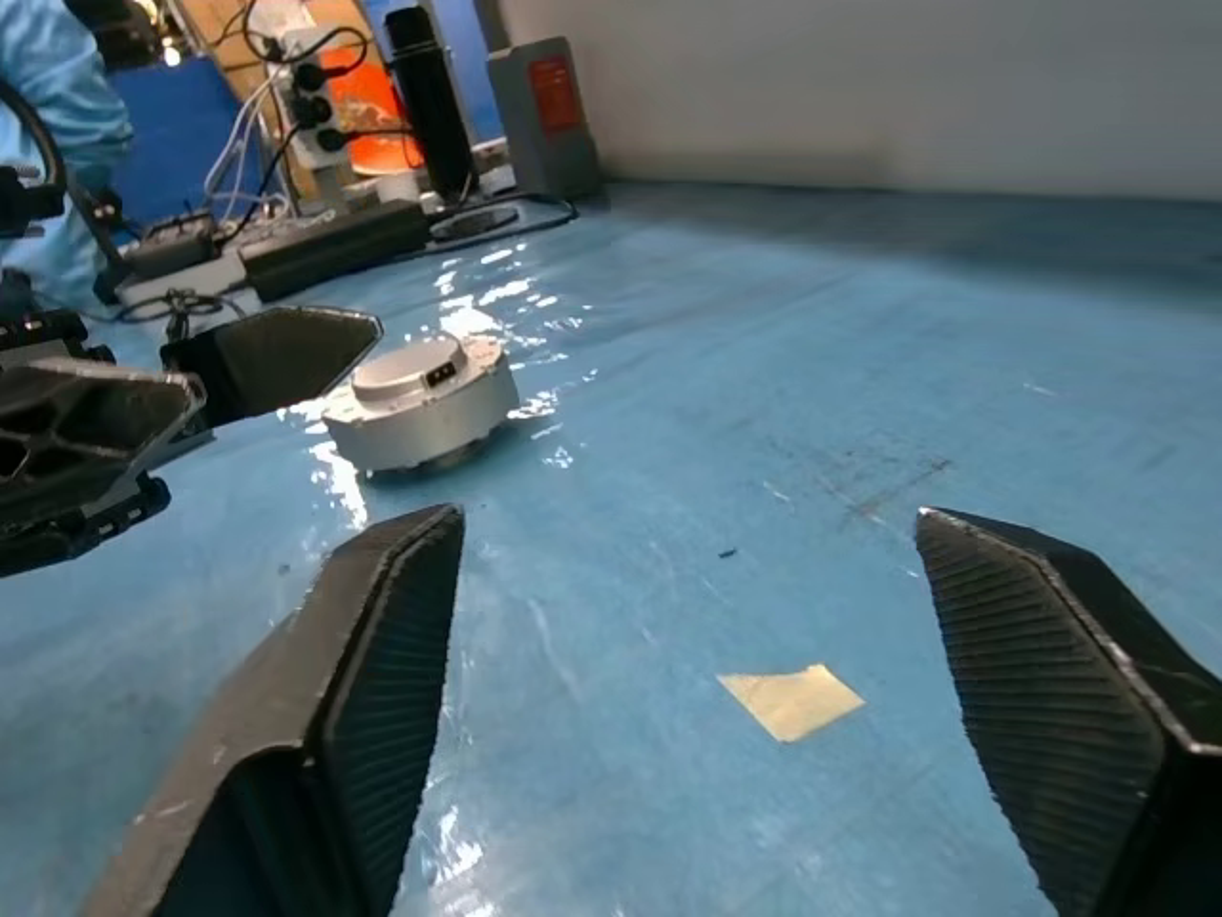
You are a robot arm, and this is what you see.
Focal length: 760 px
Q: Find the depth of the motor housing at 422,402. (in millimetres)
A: 324 mm, roughly.
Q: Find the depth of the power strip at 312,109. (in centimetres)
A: I'd say 87.5 cm.
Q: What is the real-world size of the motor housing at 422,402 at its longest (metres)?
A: Looks like 0.086 m.
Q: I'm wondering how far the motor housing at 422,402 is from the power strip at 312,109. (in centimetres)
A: Approximately 72.2 cm.
